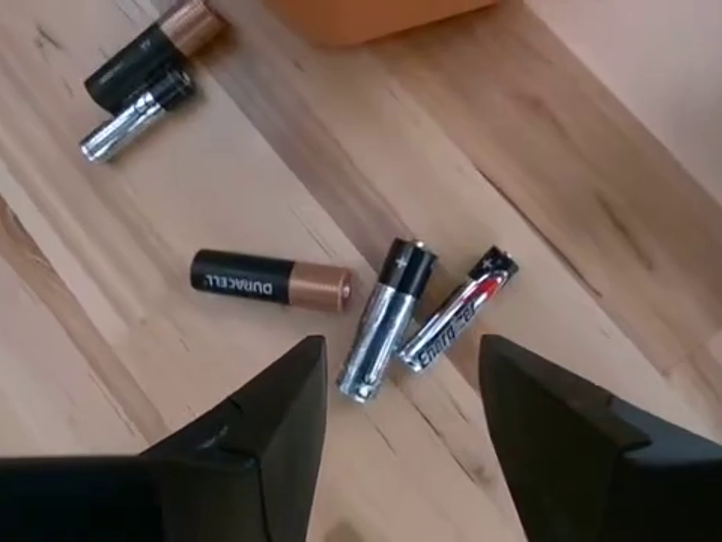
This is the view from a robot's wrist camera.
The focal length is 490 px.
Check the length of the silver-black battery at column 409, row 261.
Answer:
I make the silver-black battery at column 409, row 261 about 5.0 cm.
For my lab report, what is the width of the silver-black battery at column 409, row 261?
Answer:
I'd put it at 1.3 cm.
